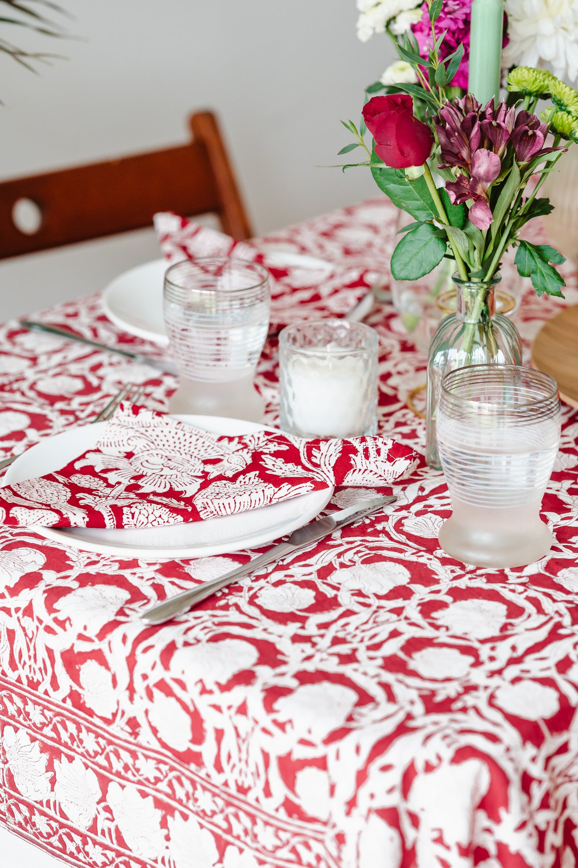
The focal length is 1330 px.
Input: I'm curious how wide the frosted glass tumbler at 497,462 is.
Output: ~74 mm
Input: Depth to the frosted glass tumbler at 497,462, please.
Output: ~874 mm
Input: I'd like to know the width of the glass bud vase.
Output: ~67 mm
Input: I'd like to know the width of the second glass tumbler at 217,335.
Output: ~80 mm
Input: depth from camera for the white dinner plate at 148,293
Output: ~1354 mm
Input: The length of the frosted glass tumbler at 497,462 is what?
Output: ~134 mm
